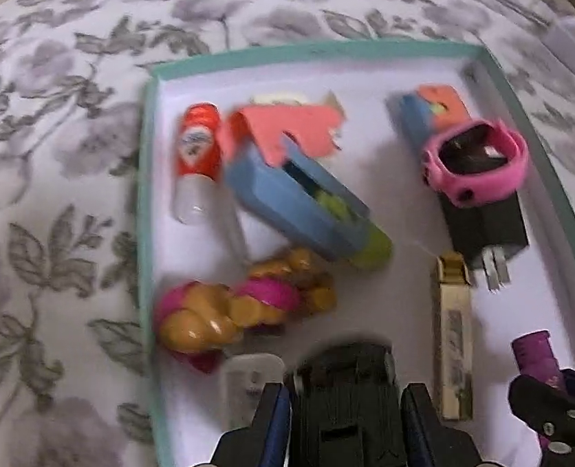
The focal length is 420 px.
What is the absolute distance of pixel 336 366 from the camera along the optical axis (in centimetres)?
11.3

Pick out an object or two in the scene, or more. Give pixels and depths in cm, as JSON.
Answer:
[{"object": "teal-rimmed white tray", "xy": [570, 221], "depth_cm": 20.5}, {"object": "yellow-green box", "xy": [454, 338], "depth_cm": 17.9}, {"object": "red-capped tube", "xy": [199, 153], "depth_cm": 23.0}, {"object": "pink watch", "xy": [477, 156], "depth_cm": 20.1}, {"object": "black toy car", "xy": [346, 435], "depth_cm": 9.6}, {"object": "black charger", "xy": [487, 225], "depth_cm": 18.7}]

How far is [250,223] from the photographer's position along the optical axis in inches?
7.31

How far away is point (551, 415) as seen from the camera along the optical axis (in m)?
0.121

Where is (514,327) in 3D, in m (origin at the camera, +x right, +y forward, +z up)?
(0.123, 0.202, -0.049)

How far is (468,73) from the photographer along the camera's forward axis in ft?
0.946

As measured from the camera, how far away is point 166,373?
0.616 feet

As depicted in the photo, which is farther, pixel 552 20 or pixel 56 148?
pixel 552 20

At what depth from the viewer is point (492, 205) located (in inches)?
7.50

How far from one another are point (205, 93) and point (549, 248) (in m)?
0.245

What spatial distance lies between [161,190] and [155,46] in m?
0.148

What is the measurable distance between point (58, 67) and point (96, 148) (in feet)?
0.389

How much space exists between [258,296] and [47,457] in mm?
150

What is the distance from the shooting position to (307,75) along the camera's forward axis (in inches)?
11.05

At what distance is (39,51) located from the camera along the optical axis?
31.6 cm

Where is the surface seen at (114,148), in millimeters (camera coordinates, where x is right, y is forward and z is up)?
(-116, 263, 58)

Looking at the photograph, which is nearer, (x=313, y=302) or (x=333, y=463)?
(x=333, y=463)

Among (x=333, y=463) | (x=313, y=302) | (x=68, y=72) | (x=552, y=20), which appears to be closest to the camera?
(x=333, y=463)
